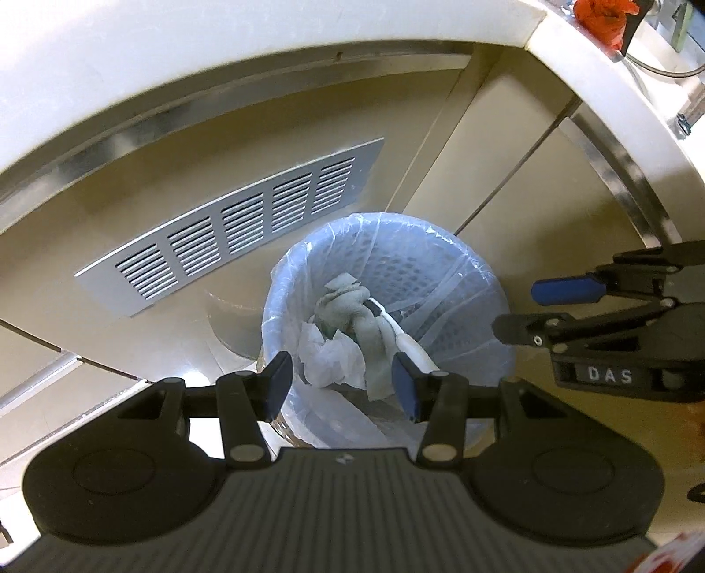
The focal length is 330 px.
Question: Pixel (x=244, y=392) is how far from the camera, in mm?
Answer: 90 millimeters

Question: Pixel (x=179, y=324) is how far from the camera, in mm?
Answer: 286 millimeters

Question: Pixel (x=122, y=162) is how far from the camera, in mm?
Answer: 113 millimeters

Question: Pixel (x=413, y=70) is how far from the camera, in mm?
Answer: 173 millimeters

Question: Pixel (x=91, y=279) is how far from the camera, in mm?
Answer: 156 millimeters

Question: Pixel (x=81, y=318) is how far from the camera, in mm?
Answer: 175 millimeters

